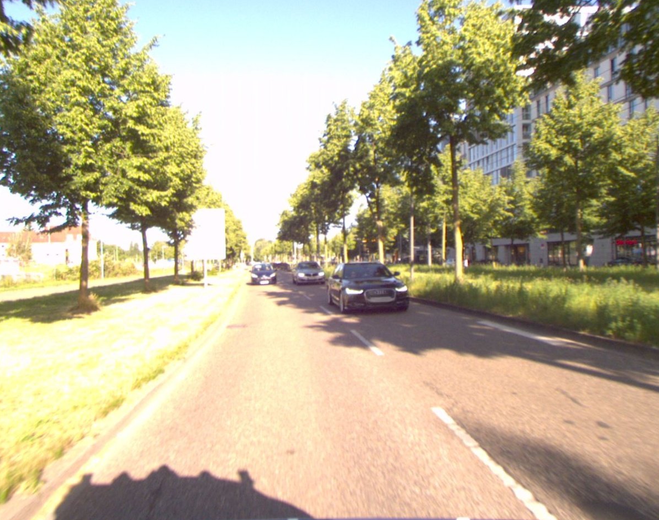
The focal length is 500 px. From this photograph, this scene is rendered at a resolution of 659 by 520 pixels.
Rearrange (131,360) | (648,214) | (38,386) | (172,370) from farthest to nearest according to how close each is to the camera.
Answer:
(648,214) > (131,360) > (172,370) > (38,386)

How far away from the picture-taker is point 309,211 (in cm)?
4480

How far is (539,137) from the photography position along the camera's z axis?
28197 mm

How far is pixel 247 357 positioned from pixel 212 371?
3.69 feet

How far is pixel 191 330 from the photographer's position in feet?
36.3

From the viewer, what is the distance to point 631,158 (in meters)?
25.6

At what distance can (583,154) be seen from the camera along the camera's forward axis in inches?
1101

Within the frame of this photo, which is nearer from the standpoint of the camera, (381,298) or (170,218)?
(381,298)

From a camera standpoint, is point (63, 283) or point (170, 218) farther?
point (63, 283)

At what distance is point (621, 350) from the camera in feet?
25.4

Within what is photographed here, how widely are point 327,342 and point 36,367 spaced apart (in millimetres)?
5246

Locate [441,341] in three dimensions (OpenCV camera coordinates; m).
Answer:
(2.08, 1.56, 9.79)

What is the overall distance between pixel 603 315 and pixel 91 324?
11833 mm

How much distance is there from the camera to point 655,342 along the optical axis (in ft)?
24.5

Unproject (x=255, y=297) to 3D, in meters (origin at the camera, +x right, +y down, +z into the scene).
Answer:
(-3.49, 1.71, 22.84)

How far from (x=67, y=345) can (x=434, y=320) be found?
847 centimetres

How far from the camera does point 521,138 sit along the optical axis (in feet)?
259

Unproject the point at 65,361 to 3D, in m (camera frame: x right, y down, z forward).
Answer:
(-4.61, 1.75, 8.38)

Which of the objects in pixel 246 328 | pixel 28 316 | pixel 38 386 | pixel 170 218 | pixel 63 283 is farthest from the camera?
pixel 63 283

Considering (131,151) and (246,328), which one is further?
(131,151)

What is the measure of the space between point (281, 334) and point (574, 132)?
2288 centimetres

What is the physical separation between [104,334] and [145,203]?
6.50m

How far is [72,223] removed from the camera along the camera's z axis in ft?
54.0
